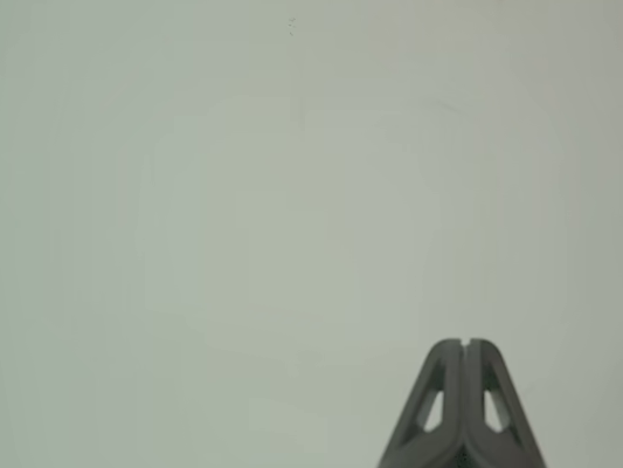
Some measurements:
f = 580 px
Is point (621, 89) set back farther from the camera than point (110, 331)?
No.
Estimate the distance from the camera to point (427, 115).
53cm.
the depth at point (110, 153)?
60cm.
Range to point (585, 445)?
63cm.
What distance is point (445, 186) from the camera at?
55cm.
What depth would a depth sensor at the camera report for point (244, 71)?
55cm.
